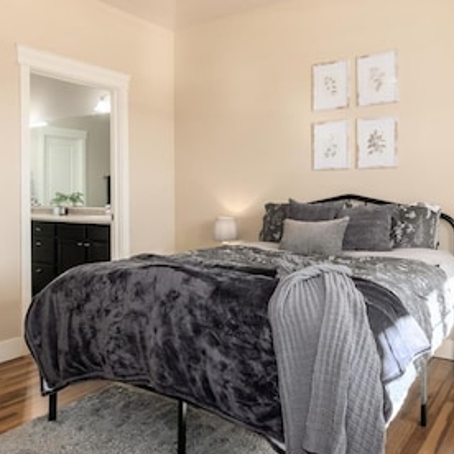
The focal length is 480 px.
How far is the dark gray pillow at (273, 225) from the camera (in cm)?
391.2
